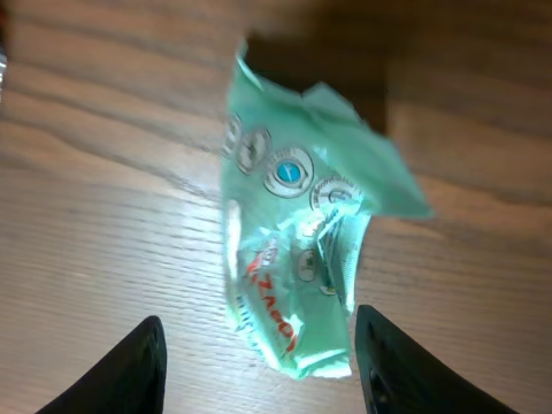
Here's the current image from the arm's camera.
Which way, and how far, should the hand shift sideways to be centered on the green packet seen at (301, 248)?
right by 16 millimetres
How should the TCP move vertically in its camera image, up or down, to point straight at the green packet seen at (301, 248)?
up
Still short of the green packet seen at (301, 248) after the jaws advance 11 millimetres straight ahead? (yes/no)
yes
